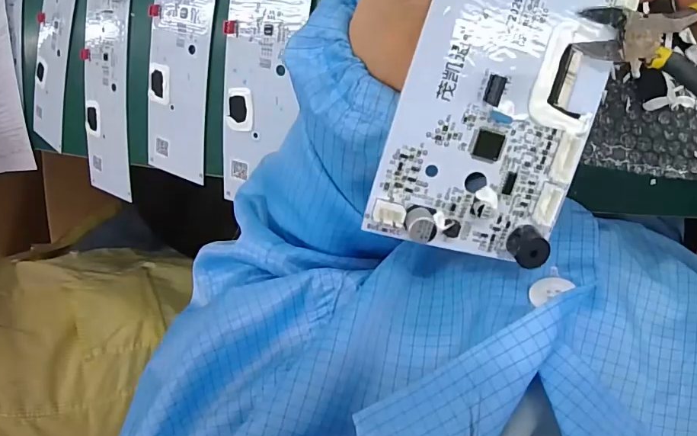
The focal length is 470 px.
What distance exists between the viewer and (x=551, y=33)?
0.14 m

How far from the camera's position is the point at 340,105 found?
179 millimetres

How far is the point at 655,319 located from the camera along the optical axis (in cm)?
16.8

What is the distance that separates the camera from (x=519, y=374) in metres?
0.14

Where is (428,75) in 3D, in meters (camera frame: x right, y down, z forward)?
(0.026, -0.048, 0.151)

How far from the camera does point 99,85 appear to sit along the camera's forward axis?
42.1cm

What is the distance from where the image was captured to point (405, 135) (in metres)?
0.16

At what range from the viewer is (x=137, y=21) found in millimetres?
377

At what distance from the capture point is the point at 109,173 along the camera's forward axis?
0.46 meters

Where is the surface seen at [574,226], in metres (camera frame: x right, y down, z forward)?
(0.105, 0.006, 0.203)

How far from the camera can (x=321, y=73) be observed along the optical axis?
181mm

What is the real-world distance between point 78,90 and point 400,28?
433 millimetres

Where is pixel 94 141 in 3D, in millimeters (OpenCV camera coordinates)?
(-283, -70, 455)
